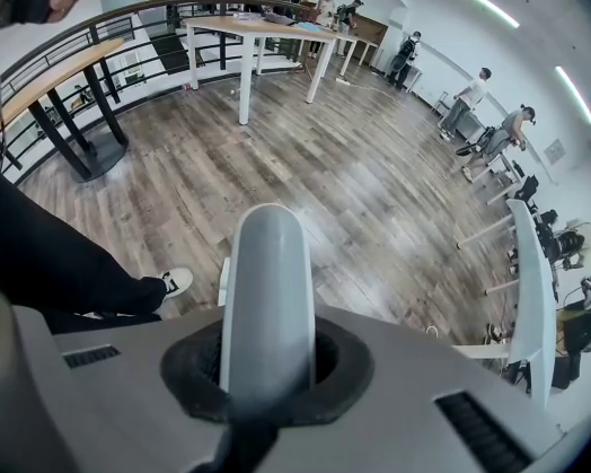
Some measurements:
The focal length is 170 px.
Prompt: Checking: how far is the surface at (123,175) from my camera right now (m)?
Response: Around 0.761 metres.

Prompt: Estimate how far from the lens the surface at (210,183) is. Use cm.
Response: It's about 93.1 centimetres away.

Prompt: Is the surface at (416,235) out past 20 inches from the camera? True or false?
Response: true

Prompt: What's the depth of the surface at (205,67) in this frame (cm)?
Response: Its depth is about 132.5 centimetres.

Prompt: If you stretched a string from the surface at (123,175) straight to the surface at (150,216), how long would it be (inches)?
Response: ~17.5 inches

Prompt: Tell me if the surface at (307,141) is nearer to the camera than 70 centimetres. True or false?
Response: false

